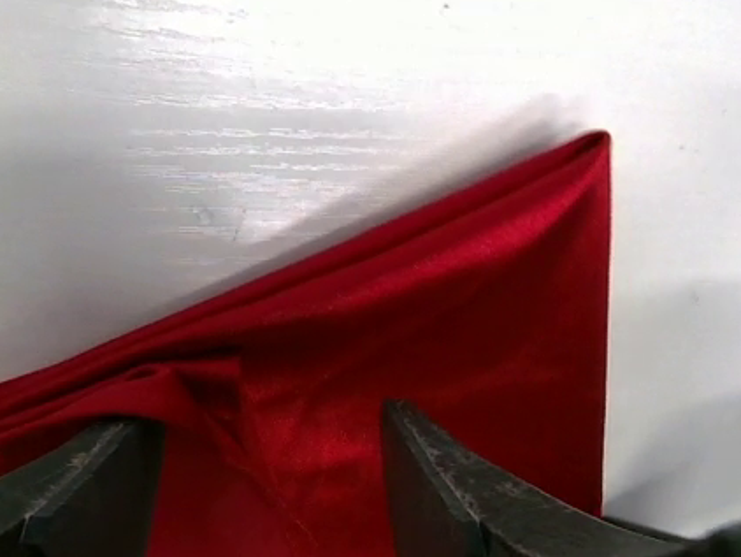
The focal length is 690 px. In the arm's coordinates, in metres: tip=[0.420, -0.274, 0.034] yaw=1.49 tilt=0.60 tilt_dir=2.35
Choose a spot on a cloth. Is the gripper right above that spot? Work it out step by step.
Cloth: pixel (464, 308)
Spot straight below the gripper: (242, 374)
Offset right in the image ~ 0.065 m
Offset up in the image ~ 0.004 m
Image right, in the arm's axes = (cos(yaw), sin(yaw)) = (cos(1.49), sin(1.49)) = (0.081, 0.997)
Image up, in the arm's axes = (-sin(yaw), cos(yaw)) = (-0.997, 0.081)
Move = offset right * image right + offset up * image up = 0.065 * (0.081, 0.997) + 0.004 * (-0.997, 0.081) = (0.001, 0.065) m
Target = tip + move = (0.420, -0.274) + (0.001, 0.065) = (0.421, -0.209) m
Length of the move = sqrt(0.001**2 + 0.065**2) = 0.065 m
Lined up (within 0.02 m)? 0.065 >= 0.02, so no
